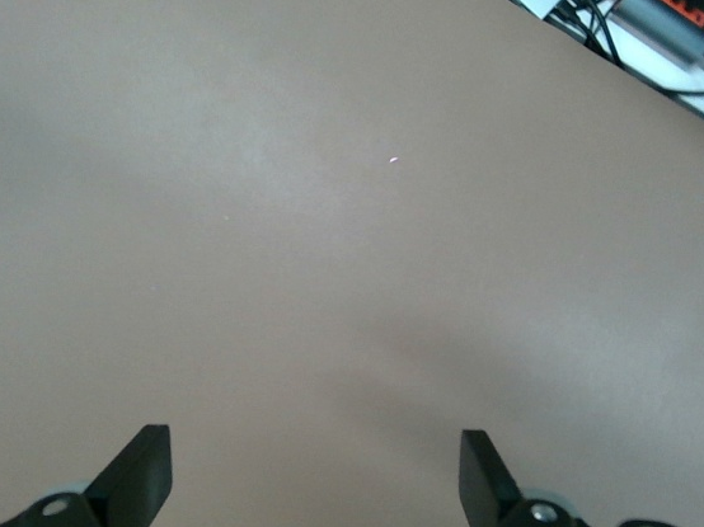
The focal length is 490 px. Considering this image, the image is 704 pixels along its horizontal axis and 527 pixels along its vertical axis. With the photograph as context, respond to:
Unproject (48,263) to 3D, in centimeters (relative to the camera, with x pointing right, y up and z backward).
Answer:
(-32.4, 0.0, -51.9)

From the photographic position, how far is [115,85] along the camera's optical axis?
0.510m

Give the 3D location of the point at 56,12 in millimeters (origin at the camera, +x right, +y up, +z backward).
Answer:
(-309, 263, -510)

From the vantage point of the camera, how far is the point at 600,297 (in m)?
0.501

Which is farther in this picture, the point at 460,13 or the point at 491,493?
the point at 460,13

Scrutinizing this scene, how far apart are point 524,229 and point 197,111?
1.170ft

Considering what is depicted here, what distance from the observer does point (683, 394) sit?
501mm

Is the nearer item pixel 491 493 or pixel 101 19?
pixel 491 493

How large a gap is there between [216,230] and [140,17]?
23.5 cm

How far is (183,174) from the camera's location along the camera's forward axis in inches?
20.11

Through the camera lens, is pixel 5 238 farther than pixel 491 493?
Yes

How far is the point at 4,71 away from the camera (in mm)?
514

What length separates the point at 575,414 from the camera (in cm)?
50.5

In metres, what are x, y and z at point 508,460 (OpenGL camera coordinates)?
(0.163, -0.205, -0.508)

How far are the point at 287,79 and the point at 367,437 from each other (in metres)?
0.380

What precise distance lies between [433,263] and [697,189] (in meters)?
0.274

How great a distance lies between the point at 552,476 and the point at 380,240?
30.3cm

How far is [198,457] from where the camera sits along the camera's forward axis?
51.9 cm

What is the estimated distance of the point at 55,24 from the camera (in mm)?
510

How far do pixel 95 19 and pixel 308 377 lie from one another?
17.09 inches

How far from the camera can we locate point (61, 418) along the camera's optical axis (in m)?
0.523
